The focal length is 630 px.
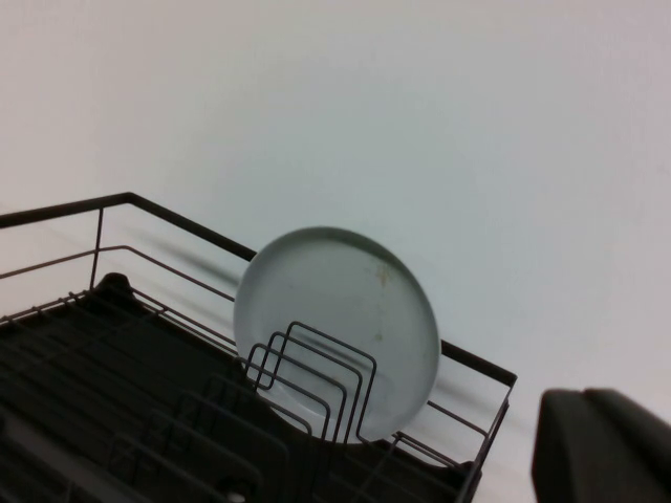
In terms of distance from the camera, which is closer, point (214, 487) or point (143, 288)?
point (214, 487)

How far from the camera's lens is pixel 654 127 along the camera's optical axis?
49.1 cm

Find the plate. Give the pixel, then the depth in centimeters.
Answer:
(337, 325), 55.7 centimeters

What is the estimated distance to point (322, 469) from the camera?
513 millimetres

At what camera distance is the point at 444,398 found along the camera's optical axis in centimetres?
62.2

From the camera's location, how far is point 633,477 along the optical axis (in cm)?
8.4

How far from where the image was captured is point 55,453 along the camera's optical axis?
0.313 metres

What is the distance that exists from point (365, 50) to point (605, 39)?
0.195m

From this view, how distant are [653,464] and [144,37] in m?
0.674

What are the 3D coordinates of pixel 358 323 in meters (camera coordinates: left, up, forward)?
(-0.021, -0.050, 0.548)

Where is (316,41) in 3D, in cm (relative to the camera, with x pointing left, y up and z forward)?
(1.6, 20.4, 58.1)

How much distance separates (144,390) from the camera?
53.8cm

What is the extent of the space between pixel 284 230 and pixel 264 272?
0.336ft

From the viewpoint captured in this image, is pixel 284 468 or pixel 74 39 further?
pixel 74 39

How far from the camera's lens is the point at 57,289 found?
0.624m

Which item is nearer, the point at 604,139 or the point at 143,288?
the point at 604,139

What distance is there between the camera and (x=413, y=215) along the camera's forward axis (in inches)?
23.39

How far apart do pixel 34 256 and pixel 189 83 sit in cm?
22.9
